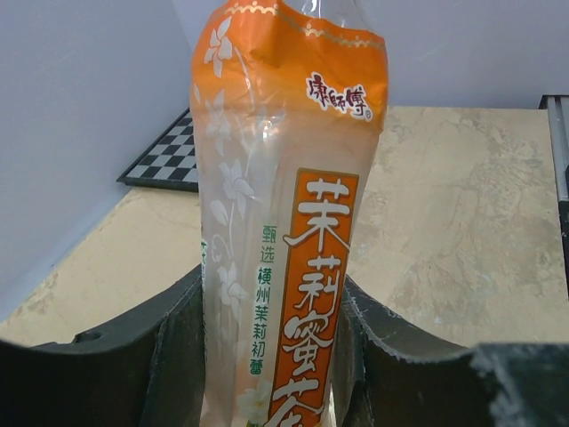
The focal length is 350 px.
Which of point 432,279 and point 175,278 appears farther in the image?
point 175,278

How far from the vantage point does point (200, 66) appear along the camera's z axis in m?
0.091

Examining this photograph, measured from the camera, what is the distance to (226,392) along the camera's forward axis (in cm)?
10.0

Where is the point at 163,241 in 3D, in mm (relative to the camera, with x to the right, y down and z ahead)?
(-204, 41, 556)

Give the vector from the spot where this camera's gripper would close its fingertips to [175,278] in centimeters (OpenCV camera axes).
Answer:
(-15.7, 6.6, 34.9)

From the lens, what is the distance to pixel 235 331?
3.72 inches

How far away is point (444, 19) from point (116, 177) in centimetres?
66.5

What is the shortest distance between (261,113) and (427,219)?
1.450 ft

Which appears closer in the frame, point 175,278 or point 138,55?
point 175,278

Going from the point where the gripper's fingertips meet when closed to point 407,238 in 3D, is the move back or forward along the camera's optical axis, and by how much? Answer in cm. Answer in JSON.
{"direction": "forward", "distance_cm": 31.3}

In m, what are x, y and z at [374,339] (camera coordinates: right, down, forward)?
(0.018, 0.026, 0.074)

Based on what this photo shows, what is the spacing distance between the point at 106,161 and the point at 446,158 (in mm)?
618

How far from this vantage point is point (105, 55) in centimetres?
63.4

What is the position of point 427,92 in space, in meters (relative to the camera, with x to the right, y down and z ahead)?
(0.266, -0.239, 0.669)

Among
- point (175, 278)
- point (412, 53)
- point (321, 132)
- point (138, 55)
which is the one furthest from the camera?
point (138, 55)

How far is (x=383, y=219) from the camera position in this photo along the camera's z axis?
494mm

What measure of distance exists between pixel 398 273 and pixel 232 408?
14.30 inches

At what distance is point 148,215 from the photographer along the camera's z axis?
61.2cm

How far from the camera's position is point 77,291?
51.9cm

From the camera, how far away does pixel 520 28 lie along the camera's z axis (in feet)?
1.787

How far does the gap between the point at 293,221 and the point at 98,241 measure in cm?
60.4

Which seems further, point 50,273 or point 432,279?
point 50,273

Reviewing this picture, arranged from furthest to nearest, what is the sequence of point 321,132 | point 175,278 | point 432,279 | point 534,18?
1. point 534,18
2. point 175,278
3. point 432,279
4. point 321,132

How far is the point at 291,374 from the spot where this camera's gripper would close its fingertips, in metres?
0.055

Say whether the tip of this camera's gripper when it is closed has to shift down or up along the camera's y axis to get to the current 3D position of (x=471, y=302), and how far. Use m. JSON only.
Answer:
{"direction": "down", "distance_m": 0.072}

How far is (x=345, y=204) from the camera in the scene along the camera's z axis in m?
0.092

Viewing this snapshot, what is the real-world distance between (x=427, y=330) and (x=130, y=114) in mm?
664
